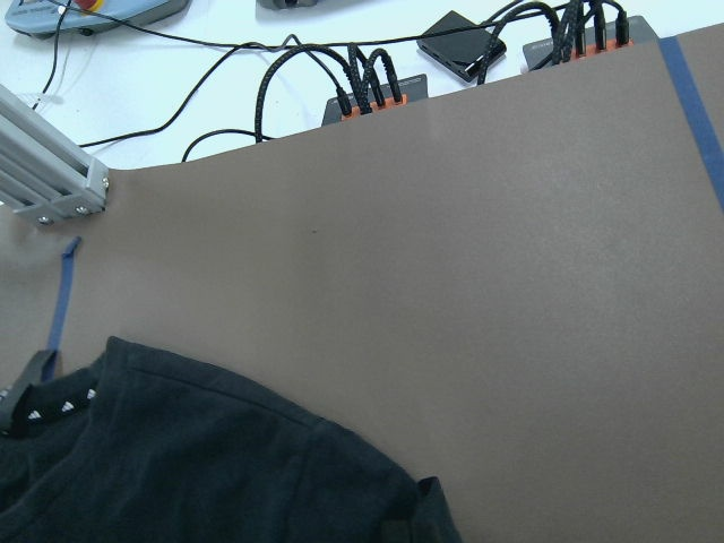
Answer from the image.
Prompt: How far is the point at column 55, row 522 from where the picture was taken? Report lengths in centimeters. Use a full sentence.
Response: Relative to the camera, the point at column 55, row 522 sits at a depth of 28.6 centimeters.

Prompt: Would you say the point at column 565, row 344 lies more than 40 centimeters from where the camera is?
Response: No

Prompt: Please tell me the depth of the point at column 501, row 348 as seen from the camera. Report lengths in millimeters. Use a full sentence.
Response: The z-distance from the camera to the point at column 501, row 348 is 255 millimeters.

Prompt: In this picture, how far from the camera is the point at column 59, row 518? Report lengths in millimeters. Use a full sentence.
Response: The point at column 59, row 518 lies at roughly 286 millimeters from the camera.

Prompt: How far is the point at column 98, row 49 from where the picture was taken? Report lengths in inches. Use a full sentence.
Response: The point at column 98, row 49 is at a depth of 26.3 inches.

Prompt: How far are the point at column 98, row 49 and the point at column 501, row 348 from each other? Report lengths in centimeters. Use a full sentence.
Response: The vector from the point at column 98, row 49 to the point at column 501, row 348 has a length of 66.1 centimeters.

